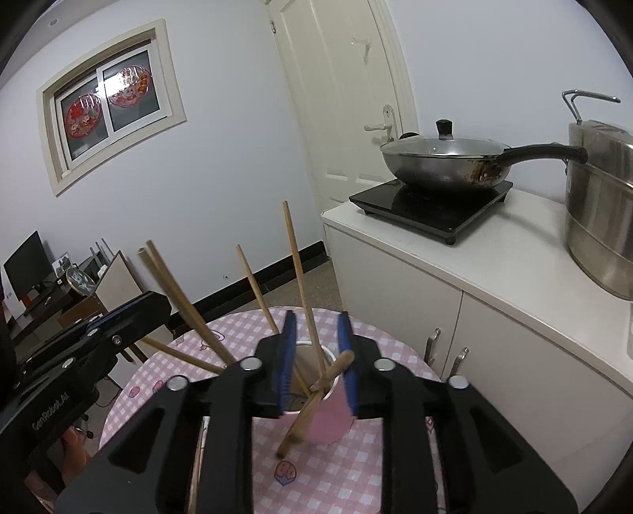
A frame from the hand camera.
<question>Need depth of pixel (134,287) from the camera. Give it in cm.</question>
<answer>118 centimeters</answer>
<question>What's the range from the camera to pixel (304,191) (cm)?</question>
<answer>168 centimeters</answer>
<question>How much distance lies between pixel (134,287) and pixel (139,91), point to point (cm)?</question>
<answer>124 centimeters</answer>
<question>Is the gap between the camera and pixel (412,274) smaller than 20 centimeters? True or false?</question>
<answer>false</answer>
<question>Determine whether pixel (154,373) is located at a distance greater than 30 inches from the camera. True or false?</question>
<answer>false</answer>
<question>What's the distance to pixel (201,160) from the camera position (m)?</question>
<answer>1.29 meters</answer>
